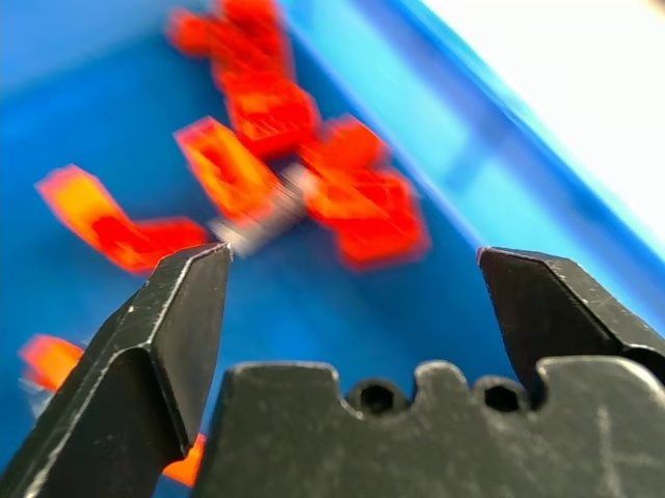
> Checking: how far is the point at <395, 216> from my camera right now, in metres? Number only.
0.158
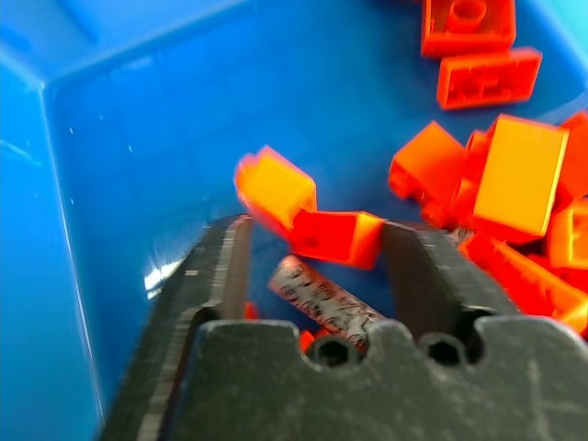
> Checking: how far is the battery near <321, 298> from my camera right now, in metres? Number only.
0.112
